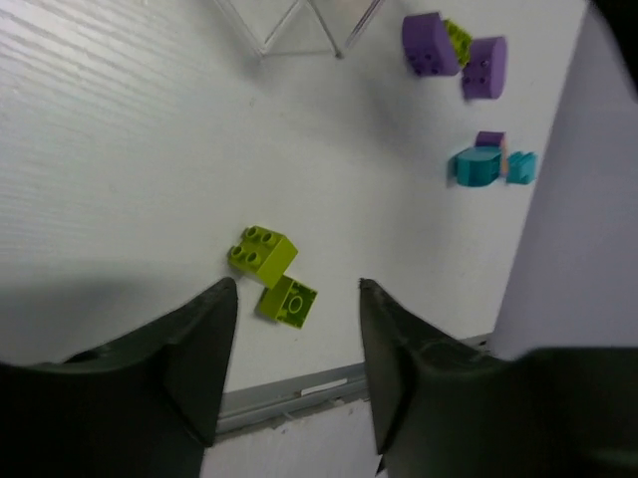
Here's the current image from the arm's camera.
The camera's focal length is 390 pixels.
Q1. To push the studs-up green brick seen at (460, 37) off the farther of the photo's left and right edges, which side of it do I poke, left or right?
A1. right

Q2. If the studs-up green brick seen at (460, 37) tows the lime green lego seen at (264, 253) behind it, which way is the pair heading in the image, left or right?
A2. right

